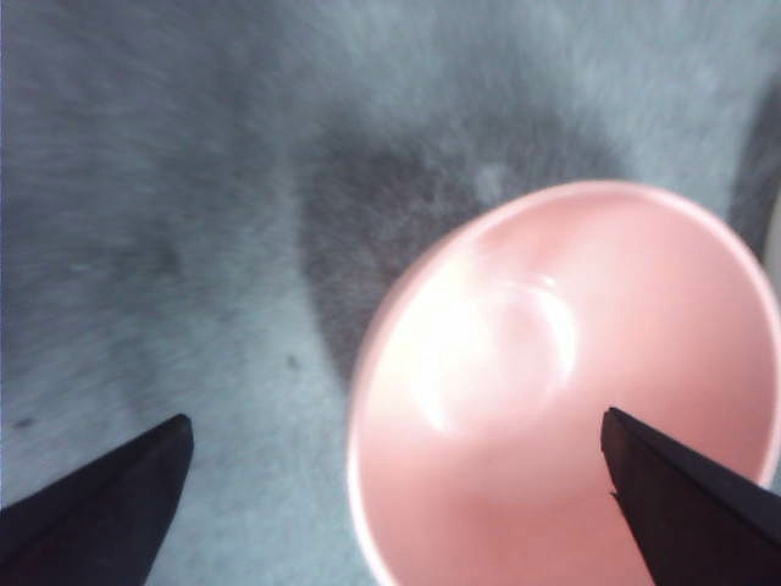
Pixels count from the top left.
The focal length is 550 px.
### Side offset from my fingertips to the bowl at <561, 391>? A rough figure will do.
Right by 2 in

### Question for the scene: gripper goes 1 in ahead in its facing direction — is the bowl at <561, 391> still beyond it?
Yes

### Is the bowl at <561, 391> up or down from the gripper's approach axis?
Down

